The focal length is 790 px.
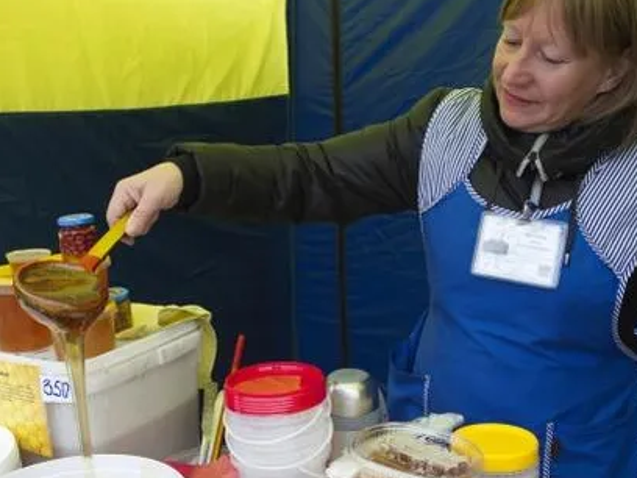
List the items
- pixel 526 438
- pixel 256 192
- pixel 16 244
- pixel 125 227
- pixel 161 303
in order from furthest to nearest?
pixel 161 303, pixel 16 244, pixel 256 192, pixel 125 227, pixel 526 438

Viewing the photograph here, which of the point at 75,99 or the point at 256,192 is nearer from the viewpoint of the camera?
the point at 256,192

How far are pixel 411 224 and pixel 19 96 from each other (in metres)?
1.19

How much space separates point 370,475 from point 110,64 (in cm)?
141

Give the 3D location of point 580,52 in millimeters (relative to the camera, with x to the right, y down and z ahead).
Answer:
(368, -263, 1130)

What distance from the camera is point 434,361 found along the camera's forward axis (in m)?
1.29

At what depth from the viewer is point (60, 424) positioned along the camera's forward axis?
108 cm

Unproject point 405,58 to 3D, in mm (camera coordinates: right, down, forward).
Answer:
(252, -526, 2323)

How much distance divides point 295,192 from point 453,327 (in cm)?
35

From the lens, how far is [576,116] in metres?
1.18

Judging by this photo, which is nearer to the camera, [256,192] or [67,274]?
[67,274]

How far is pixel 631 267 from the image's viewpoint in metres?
1.14

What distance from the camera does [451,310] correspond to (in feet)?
4.16

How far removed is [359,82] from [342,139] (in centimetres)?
107

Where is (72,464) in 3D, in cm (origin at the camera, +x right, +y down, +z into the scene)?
(-31, 28, 98)

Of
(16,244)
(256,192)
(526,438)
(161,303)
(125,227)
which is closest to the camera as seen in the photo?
(526,438)

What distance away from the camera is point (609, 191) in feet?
3.79

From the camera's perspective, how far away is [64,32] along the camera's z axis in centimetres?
178

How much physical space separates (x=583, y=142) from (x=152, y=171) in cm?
63

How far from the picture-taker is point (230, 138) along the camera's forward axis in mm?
2399

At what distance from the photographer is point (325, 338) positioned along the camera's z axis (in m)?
2.67

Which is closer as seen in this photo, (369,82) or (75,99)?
(75,99)

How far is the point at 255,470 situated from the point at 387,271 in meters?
1.62
